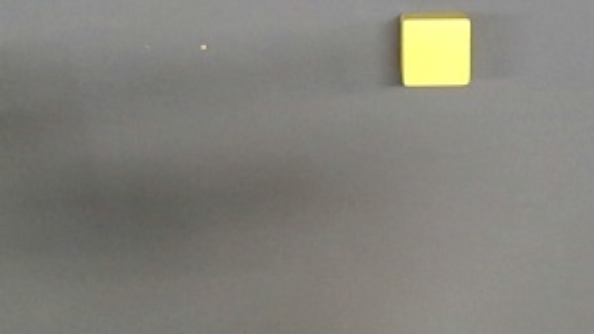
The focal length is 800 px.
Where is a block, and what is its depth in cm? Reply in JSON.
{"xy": [434, 52], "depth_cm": 58.9}
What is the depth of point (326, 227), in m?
0.67
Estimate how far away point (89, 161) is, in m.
0.66
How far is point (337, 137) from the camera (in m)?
0.65
